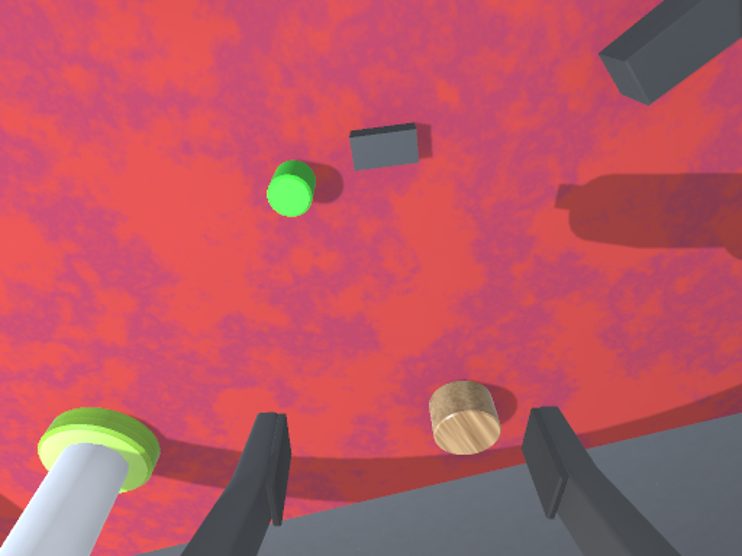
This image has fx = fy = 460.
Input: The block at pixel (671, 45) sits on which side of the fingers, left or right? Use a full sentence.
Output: The block at pixel (671, 45) is positioned to the gripper's right.
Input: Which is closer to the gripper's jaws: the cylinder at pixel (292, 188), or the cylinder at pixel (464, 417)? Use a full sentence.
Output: The hand is nearer to either the cylinder at pixel (292, 188) or the cylinder at pixel (464, 417), and that one is the cylinder at pixel (292, 188).
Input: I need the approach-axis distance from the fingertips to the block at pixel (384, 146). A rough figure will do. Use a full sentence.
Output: The along-axis distance from the fingertips to the block at pixel (384, 146) works out to 0.18 m.
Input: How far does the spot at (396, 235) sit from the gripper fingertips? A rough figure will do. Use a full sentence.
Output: The gap from the gripper tips to the spot at (396, 235) is around 0.20 m.
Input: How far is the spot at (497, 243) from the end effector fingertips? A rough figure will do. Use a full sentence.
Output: The distance separating the spot at (497, 243) from the fingertips is 0.21 m.
